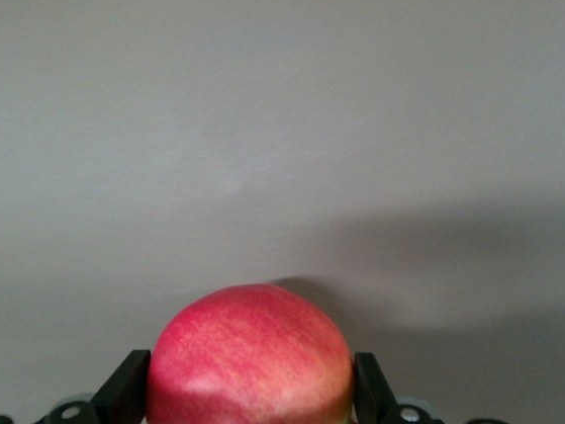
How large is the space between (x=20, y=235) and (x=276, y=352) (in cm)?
18.8

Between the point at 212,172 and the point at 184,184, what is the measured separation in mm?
17

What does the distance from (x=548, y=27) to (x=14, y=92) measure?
0.28 metres

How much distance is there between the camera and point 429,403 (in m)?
0.18

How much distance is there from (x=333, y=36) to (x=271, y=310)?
0.439 ft

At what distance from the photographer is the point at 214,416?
0.393ft

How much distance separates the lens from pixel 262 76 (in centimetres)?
19.8

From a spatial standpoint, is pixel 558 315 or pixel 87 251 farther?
pixel 87 251

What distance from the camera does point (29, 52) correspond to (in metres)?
0.22

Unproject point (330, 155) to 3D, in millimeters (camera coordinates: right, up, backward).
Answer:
(23, 28, -193)

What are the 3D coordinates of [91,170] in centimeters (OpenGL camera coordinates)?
(-10.7, 2.3, -21.8)

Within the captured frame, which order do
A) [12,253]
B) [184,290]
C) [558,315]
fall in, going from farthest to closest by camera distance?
[12,253] → [184,290] → [558,315]

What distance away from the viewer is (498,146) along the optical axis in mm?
178

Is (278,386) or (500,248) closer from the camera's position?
(278,386)

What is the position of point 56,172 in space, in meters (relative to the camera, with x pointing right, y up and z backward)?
(-0.130, 0.023, -0.223)

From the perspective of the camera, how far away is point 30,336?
0.23 meters

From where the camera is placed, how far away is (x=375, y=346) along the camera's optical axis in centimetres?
19.2

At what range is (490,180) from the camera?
17.9cm

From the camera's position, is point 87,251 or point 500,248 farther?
point 87,251

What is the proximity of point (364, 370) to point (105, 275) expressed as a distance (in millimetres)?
156

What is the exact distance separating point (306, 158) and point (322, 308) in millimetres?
76

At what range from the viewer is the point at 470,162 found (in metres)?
0.18

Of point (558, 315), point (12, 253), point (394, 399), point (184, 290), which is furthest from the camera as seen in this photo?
point (12, 253)
